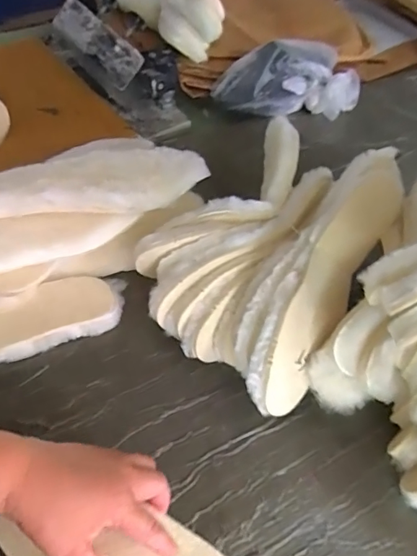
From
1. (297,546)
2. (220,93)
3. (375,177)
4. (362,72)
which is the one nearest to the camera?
(297,546)

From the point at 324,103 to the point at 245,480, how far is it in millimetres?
622

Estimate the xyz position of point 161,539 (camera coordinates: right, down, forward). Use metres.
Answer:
(-0.038, 0.211, 0.382)

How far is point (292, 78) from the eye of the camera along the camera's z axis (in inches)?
31.22

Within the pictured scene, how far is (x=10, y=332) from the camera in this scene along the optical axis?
1.719 feet

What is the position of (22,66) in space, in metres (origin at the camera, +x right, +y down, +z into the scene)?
(-0.309, -0.351, 0.814)

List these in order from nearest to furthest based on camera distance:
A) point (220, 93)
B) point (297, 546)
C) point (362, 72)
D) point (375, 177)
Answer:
1. point (297, 546)
2. point (375, 177)
3. point (220, 93)
4. point (362, 72)

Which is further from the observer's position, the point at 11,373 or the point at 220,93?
the point at 220,93

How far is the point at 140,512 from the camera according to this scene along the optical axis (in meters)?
0.38

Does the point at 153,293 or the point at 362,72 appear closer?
the point at 153,293

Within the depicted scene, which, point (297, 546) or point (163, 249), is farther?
point (163, 249)

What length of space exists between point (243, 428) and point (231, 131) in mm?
502

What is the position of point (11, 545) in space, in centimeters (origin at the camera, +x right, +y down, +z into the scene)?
(-17.1, 23.2, 41.0)

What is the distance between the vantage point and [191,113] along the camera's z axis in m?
0.92

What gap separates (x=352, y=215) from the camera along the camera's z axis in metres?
0.52

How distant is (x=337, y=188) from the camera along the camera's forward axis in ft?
1.80

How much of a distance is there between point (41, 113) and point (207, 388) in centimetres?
53.2

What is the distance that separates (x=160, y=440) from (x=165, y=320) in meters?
0.13

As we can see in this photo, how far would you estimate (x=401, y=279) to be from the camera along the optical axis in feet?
1.28

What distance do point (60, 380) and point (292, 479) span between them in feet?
0.89

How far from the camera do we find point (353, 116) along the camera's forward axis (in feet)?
2.68

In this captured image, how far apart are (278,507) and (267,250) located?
272mm

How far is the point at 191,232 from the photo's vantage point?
0.55m
